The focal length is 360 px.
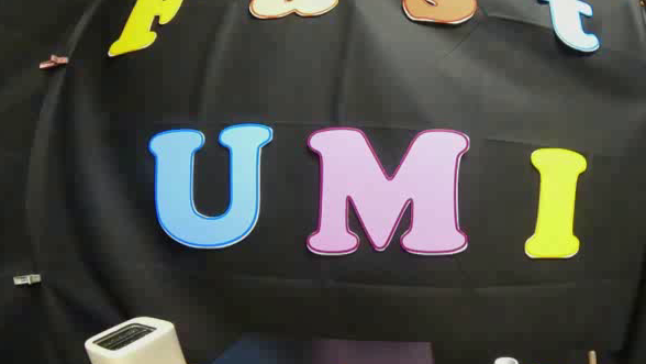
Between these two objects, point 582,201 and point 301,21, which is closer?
point 582,201

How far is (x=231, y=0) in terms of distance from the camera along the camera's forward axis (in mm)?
901

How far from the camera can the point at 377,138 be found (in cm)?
80.2

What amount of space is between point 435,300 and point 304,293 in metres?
0.299

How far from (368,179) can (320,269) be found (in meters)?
0.252

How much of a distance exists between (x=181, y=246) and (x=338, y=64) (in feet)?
2.023

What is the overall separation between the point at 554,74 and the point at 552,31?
0.167 m

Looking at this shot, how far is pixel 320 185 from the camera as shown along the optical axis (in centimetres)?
80.4

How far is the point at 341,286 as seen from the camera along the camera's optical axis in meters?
0.773

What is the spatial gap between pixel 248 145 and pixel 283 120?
0.104 meters

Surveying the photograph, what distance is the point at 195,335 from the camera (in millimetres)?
806

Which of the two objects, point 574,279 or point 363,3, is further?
point 363,3

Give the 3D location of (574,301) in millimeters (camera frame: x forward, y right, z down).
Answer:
(691, 612, 343)

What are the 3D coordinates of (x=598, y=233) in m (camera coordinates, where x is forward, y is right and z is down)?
(0.703, 0.682, 0.138)

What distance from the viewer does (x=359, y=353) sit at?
47.7cm

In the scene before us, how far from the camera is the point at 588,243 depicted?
70.5cm

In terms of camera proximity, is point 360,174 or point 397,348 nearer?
point 397,348

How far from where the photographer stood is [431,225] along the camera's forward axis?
30.03 inches

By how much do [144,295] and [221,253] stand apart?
0.283 meters

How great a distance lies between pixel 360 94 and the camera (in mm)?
819

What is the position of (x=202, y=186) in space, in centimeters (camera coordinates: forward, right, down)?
(83.9, -29.4, 0.4)
